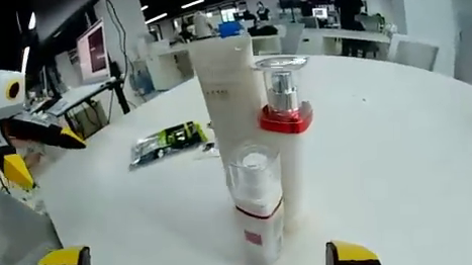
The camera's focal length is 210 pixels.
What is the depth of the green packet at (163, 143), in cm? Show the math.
Real span ~ 16.3 cm
Endpoints: (131, 155), (202, 130)
Span in pixels = sqrt((202 - 131)**2 + (155 - 130)**2) = 75 px
Distance from the camera = focal length * real span / span in pixels = 210 * 16.3 / 75 = 45.6 cm
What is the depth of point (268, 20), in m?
4.461
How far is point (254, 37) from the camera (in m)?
2.291
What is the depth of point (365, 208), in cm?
19.3
